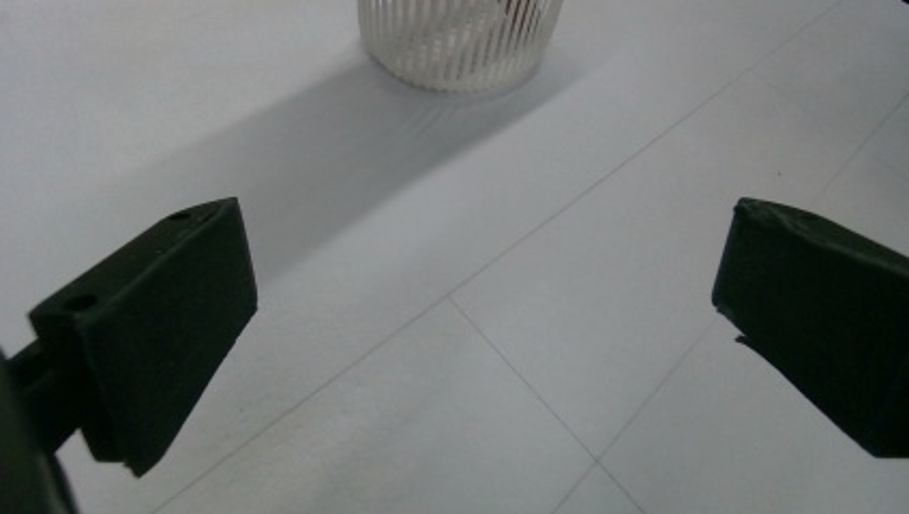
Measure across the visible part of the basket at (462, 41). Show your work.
Real span ≈ 10.8 cm
Edges: (365, 47), (545, 47)
Apparent span = 545 - 365 = 180 px
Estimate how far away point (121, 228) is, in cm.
20.4
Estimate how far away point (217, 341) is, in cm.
7.6
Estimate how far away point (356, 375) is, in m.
0.190
